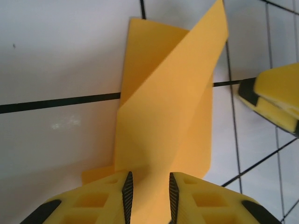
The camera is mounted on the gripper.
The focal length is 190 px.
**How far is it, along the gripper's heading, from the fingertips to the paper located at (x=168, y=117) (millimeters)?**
32 millimeters in the pointing direction.

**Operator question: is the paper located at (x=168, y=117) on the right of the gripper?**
yep

